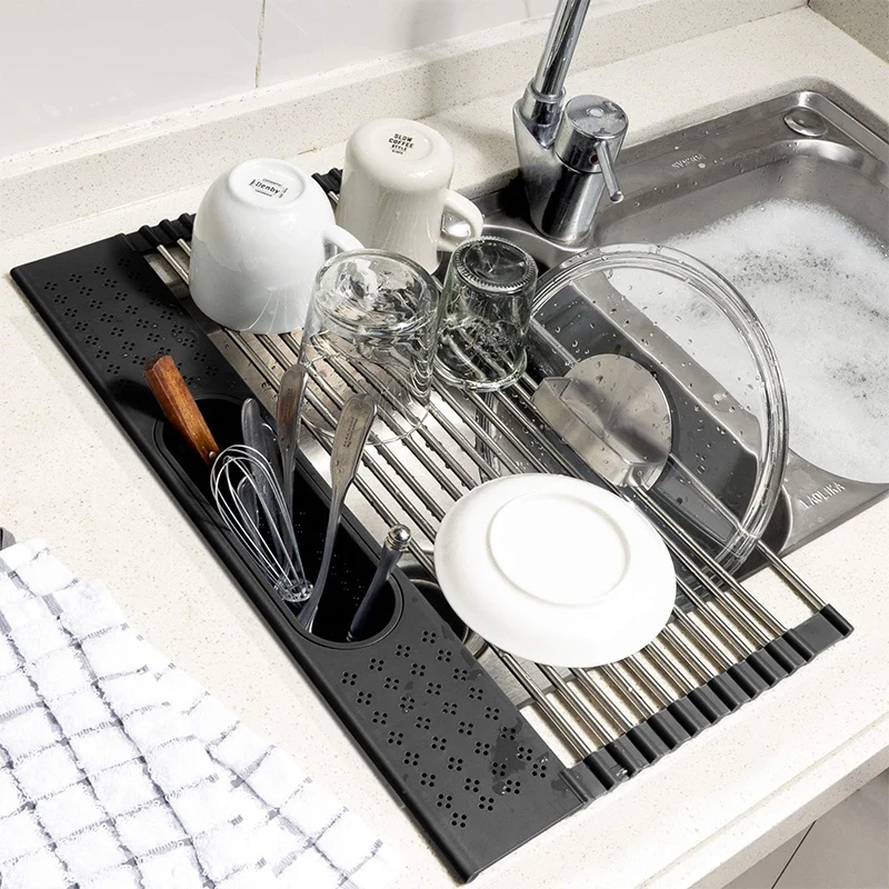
How far off is the white ceramic mug at (262,247) from whoever took this picture (inches)?
43.0 in

I'd like the real length of the clear glass lid at (663,387), please. (Unit: inches)
8.9 in

the white ceramic mug at (262,247), width
(Unit: inches)
4.2 in

